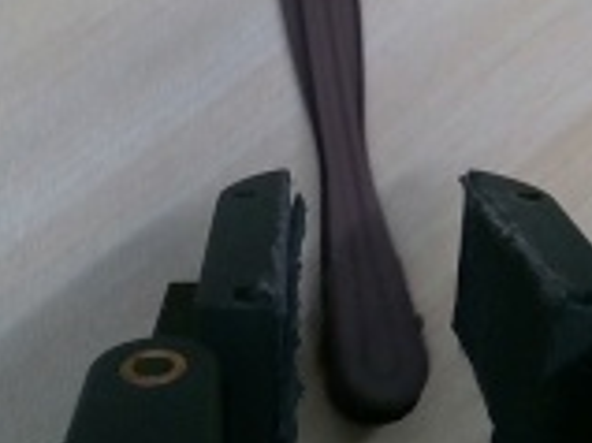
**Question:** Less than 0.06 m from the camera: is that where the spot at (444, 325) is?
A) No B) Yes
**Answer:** A) No

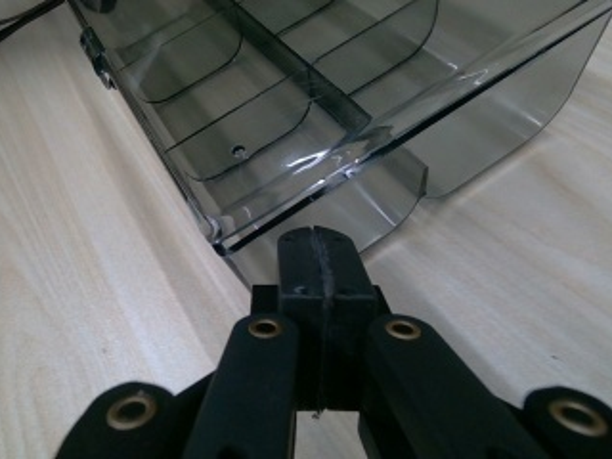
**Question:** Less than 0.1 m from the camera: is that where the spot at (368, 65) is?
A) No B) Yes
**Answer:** A) No

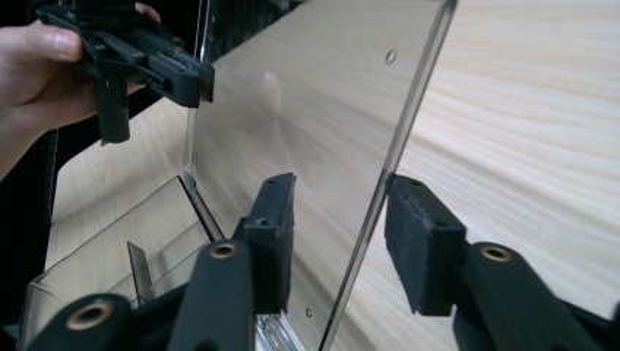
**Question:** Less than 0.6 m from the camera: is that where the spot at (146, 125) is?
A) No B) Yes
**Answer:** B) Yes

